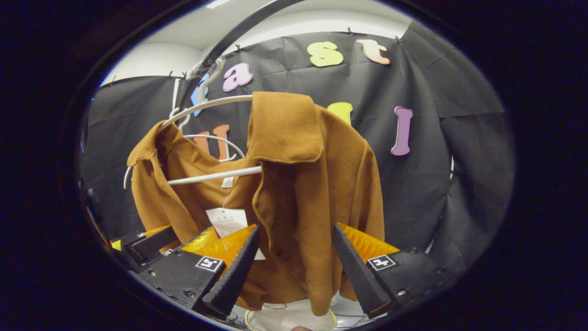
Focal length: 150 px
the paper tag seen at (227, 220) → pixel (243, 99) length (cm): 16.6
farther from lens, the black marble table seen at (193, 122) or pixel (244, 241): No black marble table visible.
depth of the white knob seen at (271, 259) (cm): Can't see any white knob.
